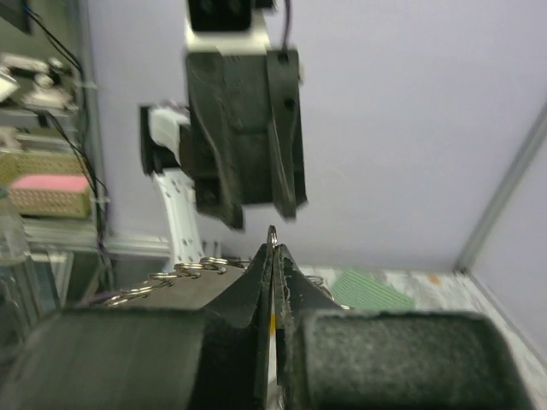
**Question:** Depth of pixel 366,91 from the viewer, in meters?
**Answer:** 0.724 meters

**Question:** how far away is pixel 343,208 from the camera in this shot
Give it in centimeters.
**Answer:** 87.5 centimeters

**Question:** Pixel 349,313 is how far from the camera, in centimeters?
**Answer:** 3.5 centimeters

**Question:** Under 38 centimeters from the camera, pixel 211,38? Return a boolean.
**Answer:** True

